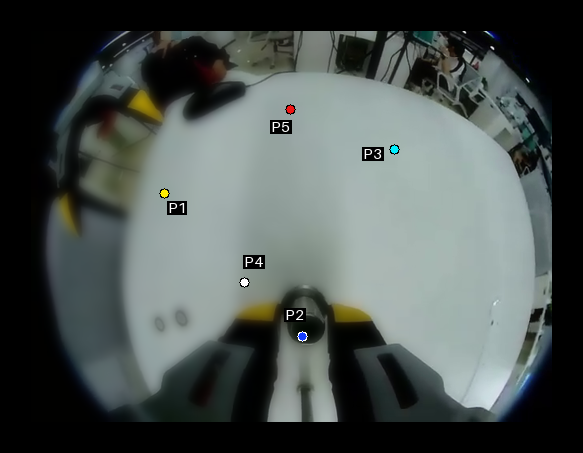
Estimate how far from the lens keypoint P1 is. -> 0.165 m
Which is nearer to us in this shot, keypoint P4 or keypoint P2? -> keypoint P2
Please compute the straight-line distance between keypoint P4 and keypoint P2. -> 0.086 m
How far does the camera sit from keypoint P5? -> 0.189 m
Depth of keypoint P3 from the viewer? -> 0.175 m
